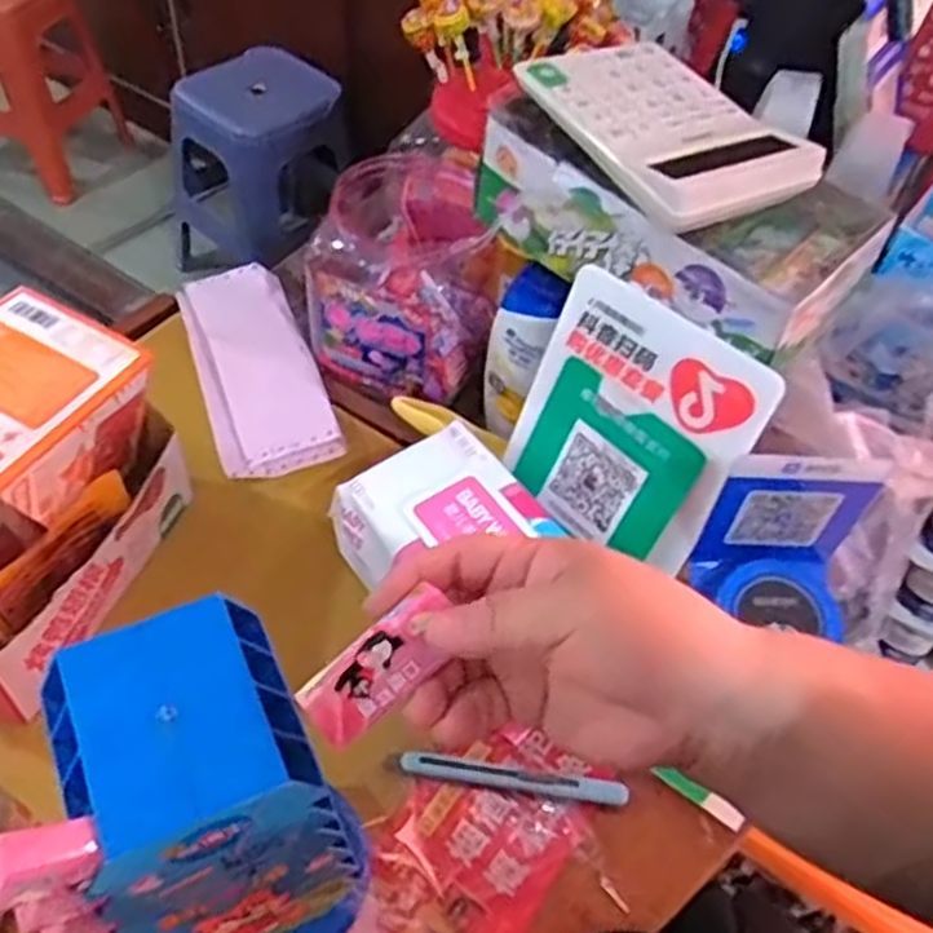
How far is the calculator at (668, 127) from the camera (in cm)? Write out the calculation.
Opposite edges: (532, 59), (769, 206)
Real span ≈ 17.0 cm
Span in the image = sqrt((769 - 532)^2 + (206 - 59)^2) = 279 px
Focal length ≈ 900 px
Distance = focal length * real span / span in the image = 900 * 17.0 / 279 = 54.8 cm
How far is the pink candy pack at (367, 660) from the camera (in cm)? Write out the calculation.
Opposite edges: (311, 725), (451, 603)
Real span ≈ 7.1 cm
Span in the image = sqrt((451 - 311)^2 + (725 - 603)^2) = 186 px
Distance = focal length * real span / span in the image = 900 * 7.1 / 186 = 34.4 cm
